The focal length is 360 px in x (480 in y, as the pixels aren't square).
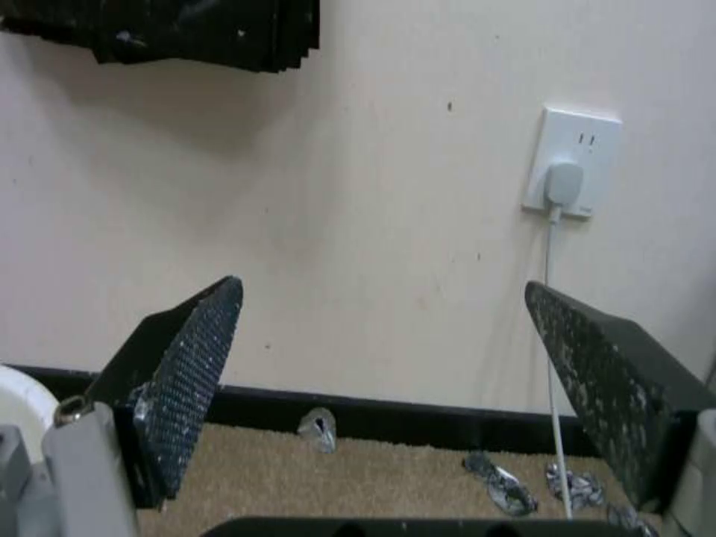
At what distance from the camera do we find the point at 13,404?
22.1 cm

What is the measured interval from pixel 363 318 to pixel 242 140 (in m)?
0.213

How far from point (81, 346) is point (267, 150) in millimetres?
342

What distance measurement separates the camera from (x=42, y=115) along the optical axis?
0.386m

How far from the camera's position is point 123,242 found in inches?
17.11

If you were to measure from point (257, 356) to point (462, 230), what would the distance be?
0.961 feet

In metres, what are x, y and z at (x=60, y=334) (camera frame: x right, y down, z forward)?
(-0.402, 0.065, 0.480)

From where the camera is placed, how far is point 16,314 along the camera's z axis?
46.6 centimetres

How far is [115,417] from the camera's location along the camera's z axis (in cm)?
7.0

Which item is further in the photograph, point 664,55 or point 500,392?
point 500,392

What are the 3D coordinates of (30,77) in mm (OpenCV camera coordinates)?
(-343, -150, 372)

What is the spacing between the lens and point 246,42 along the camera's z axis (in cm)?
27.9

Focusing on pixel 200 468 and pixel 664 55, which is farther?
pixel 200 468

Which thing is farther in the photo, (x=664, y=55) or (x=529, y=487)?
(x=529, y=487)

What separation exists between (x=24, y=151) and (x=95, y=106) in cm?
9.7

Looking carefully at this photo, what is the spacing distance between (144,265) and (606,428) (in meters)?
0.486

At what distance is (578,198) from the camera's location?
15.32 inches

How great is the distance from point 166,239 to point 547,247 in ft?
1.478

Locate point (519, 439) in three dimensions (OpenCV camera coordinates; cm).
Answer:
(22.7, 18.1, 51.2)

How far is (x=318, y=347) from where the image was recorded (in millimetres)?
482

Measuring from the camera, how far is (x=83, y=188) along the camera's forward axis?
0.413 m
